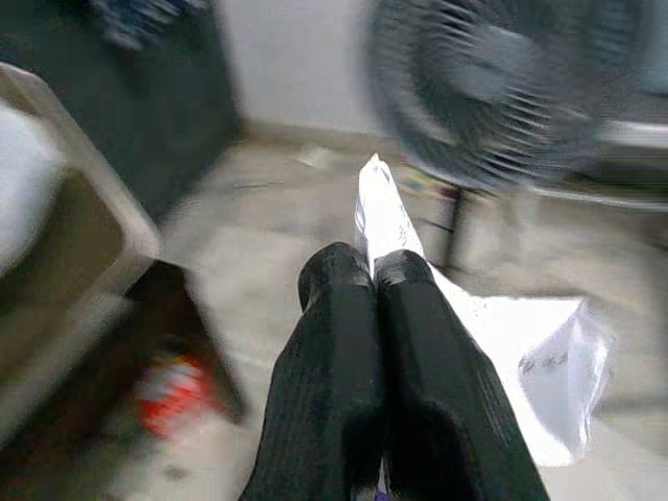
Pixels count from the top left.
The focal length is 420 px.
- The spot at pixel (566, 133) and the spot at pixel (433, 176): which of them is farther from the lens?
= spot at pixel (433, 176)
- Between the spot at pixel (479, 359) and the spot at pixel (571, 287), which is nearer the lens?
= spot at pixel (479, 359)
- how much farther is the spot at pixel (200, 385) compared to the spot at pixel (396, 290)
(Unit: inches)
= 27.3
- Is it more than 30 in from the camera to the spot at pixel (468, 108)? (yes/no)
= no
- How much is the distance from the spot at pixel (433, 176) to the spot at pixel (566, 133)? (Unit: inches)
= 5.0
